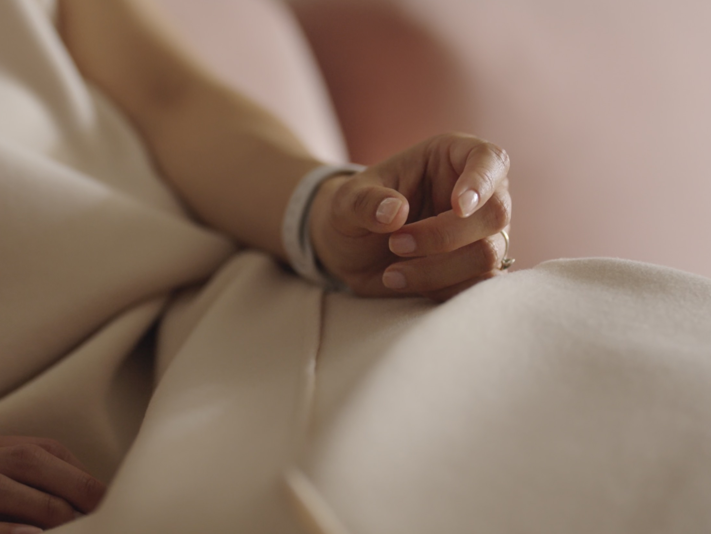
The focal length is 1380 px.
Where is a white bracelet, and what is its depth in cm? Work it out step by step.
Location: (300, 227)
Edge pixels: (305, 278), (315, 167)
Span in pixels = sqrt((315 - 305)**2 + (278 - 167)**2) = 111 px
Real span ~ 5.8 cm
Depth = focal length * real span / span in pixels = 1380 * 5.8 / 111 = 72.1 cm
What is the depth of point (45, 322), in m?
0.719
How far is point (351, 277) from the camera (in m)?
0.689
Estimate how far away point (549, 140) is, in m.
1.091
